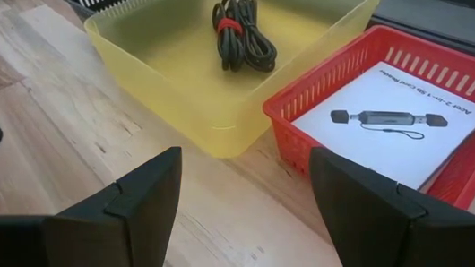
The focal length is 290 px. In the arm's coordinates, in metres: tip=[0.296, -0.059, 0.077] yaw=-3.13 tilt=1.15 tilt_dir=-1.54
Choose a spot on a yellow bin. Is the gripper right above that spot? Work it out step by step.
Yellow bin: pixel (199, 79)
Spot straight below the gripper: (243, 254)
Gap right in the image ≈ -0.036 m
Gap up in the image ≈ 0.172 m
Image right, in the arm's axes = (cos(yaw), sin(yaw)) = (cos(-3.13), sin(-3.13)) = (-1.000, -0.012)
Image up, in the arm's axes = (-sin(yaw), cos(yaw)) = (0.012, -1.000)
Move = gap right × image right + gap up × image up = -0.036 × (-1.000, -0.012) + 0.172 × (0.012, -1.000) = (0.038, -0.172) m
Goal = tip + move = (0.296, -0.059) + (0.038, -0.172) = (0.334, -0.231) m
Distance to move = √(0.038² + (-0.172)²) = 0.176 m
Lined up (within 0.02 m)? 0.176 ≥ 0.02, so no
